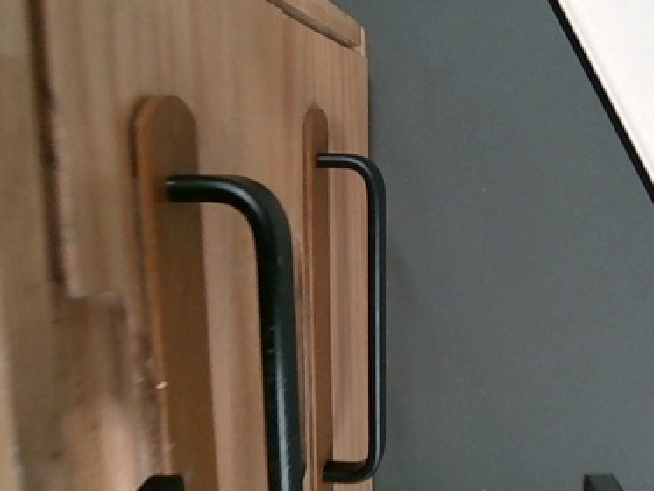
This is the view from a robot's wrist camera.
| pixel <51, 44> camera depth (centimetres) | 15.0 |
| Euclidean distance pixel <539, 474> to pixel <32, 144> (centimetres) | 42.0 |
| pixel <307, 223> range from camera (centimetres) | 31.9 |
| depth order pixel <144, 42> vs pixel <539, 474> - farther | pixel <539, 474> |
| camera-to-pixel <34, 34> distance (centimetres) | 14.7 |
